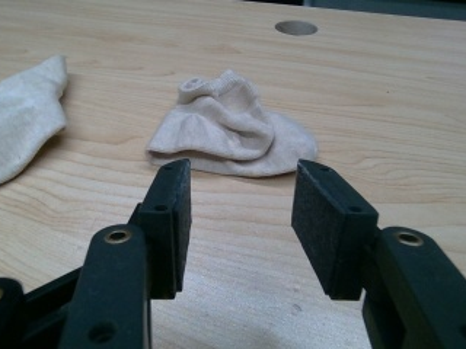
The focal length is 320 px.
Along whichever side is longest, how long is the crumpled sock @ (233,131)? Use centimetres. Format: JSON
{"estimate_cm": 9.5}
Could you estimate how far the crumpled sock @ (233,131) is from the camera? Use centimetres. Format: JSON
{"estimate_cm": 19.7}
